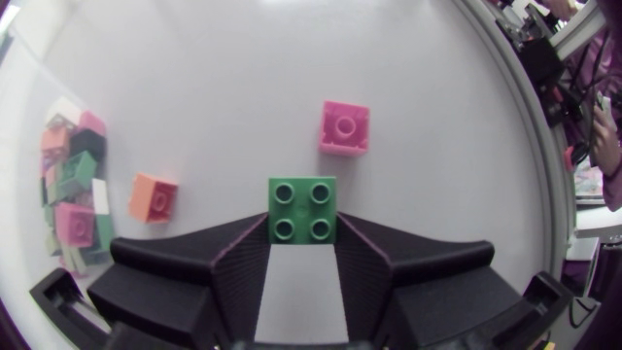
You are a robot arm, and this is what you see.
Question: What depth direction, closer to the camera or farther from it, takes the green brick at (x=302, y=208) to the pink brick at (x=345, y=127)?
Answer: Farther.

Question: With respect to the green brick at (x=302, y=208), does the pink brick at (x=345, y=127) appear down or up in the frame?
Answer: Up.

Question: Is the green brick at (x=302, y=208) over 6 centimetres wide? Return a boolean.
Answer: False

